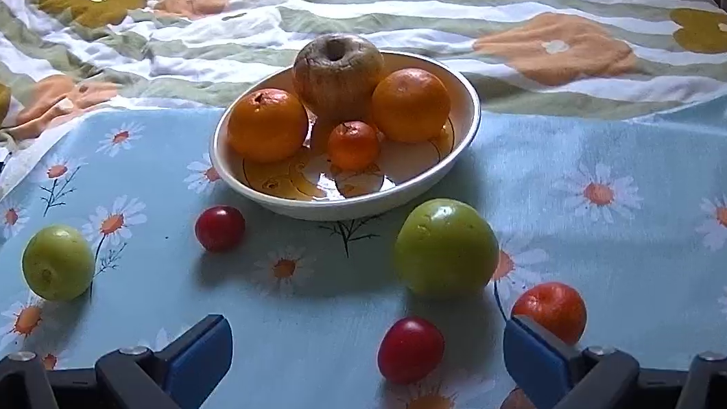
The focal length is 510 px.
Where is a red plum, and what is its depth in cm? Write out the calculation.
Pixel: (411, 350)
Opposite edges: (389, 382), (430, 322)
Size in the image = sqrt((430 - 389)^2 + (382 - 322)^2) = 73 px
Physical size: about 3.6 cm
Distance = focal length * physical size / size in the image = 510 * 3.6 / 73 = 25.2 cm
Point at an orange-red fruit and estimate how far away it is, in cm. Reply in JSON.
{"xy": [551, 310], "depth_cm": 23.3}
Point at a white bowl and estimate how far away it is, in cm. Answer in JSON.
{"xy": [466, 123], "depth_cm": 35.9}
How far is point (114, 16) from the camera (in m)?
1.168
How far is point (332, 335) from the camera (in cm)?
27.6
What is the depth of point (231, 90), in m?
0.880
